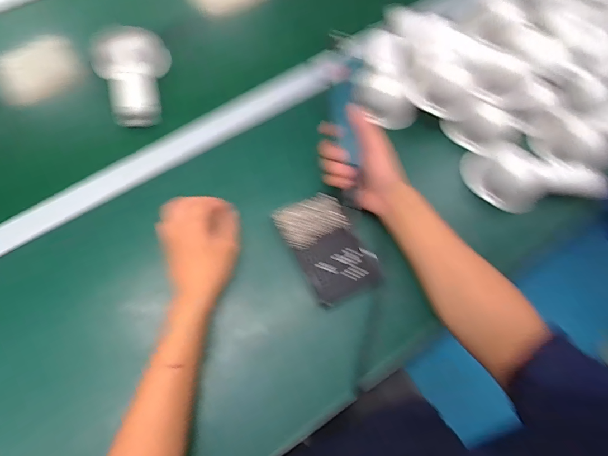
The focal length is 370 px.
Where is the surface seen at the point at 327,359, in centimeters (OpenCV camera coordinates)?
(2.8, 16.0, 45.4)

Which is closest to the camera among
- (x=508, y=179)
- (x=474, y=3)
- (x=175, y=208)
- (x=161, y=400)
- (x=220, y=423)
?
(x=161, y=400)

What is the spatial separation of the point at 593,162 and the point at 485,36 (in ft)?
0.826

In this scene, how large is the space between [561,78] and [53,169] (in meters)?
1.070

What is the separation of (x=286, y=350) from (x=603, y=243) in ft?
4.421

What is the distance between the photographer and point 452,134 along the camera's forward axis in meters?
0.594

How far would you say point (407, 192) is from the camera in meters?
0.479

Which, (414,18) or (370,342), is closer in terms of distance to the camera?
(370,342)

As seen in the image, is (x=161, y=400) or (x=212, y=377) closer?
(x=161, y=400)

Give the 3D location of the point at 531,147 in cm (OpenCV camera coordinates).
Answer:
(34.7, -12.3, 60.3)

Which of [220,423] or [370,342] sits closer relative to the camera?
[220,423]

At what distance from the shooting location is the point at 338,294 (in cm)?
48.3

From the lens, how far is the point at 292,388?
43.9 centimetres

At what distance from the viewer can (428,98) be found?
1.853 ft

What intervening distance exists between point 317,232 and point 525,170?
30.2cm

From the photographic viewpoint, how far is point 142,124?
1.781 ft

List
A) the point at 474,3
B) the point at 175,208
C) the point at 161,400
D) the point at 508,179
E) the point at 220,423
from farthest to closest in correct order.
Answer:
the point at 474,3
the point at 508,179
the point at 175,208
the point at 220,423
the point at 161,400

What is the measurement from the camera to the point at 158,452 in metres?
0.355

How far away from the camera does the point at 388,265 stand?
0.500m

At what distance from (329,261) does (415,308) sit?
12.6 centimetres

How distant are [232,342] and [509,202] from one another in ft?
1.467

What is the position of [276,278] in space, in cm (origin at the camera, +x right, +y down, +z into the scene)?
(-3.7, 6.6, 48.5)

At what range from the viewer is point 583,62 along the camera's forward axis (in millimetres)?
628
